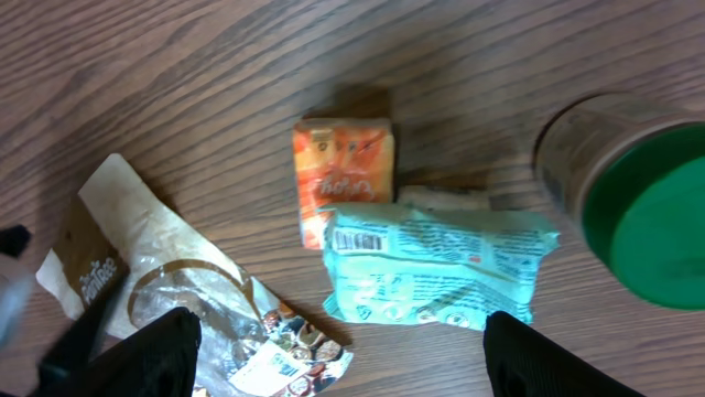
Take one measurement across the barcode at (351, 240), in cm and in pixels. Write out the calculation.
Actual size ≈ 2.4 cm
Edge pixels: (335, 240), (381, 240)
Size in the image = 381 - 335 = 46 px
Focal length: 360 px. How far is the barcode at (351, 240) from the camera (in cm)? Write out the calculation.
Depth = focal length * actual size / size in the image = 360 * 2.4 / 46 = 18.8 cm
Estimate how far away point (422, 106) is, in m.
0.20
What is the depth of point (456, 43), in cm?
18.1
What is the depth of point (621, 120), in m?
0.15
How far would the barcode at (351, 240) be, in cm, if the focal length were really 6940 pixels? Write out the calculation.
Depth = focal length * actual size / size in the image = 6940 * 2.4 / 46 = 362.1 cm
